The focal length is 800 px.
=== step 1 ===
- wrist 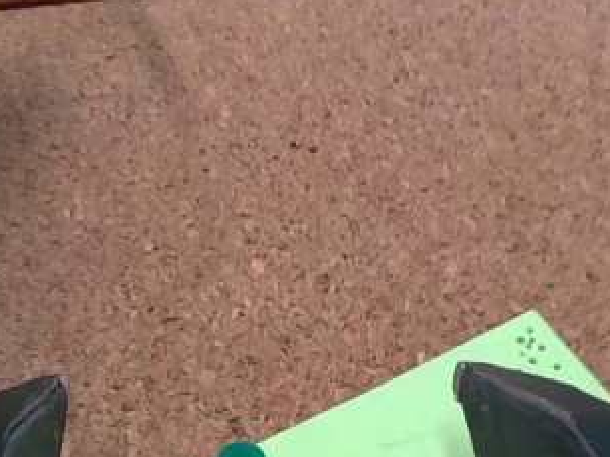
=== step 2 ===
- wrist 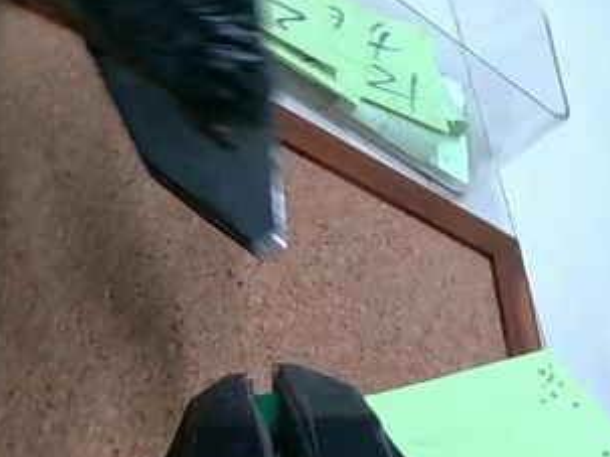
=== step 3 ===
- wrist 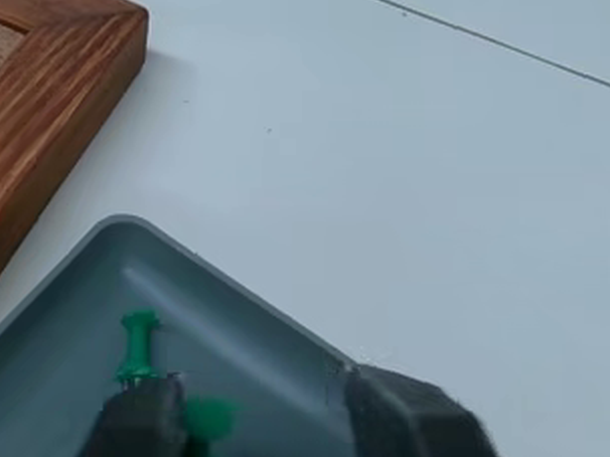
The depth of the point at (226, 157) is 17.1 cm.
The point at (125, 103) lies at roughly 17.4 cm from the camera.
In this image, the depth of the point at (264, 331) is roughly 14.0 cm.
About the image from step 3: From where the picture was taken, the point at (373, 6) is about 20.9 cm away.
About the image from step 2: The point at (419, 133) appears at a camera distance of 33.0 cm.
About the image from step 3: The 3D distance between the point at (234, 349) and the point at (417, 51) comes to 9.8 cm.
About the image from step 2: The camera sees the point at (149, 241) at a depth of 21.2 cm.
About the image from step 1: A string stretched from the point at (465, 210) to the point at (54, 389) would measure 9.7 cm.
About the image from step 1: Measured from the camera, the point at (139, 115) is 18.1 cm away.
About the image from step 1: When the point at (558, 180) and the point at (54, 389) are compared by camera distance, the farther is the point at (558, 180).
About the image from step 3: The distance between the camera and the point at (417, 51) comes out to 20.3 cm.
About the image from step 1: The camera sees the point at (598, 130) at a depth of 18.8 cm.
